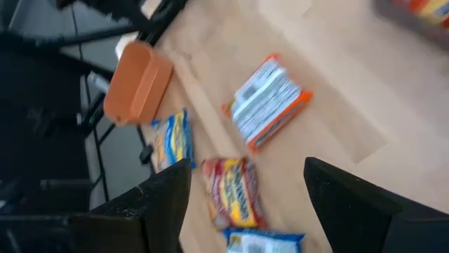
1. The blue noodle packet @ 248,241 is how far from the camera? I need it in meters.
0.352 m.
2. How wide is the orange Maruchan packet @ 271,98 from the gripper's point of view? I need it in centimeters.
12.4 cm.
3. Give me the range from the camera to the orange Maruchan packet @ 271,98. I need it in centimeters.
37.1 cm.
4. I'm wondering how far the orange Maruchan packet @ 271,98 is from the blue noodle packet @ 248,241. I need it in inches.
9.0 in.
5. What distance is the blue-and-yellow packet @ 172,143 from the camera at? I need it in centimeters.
49.9 cm.
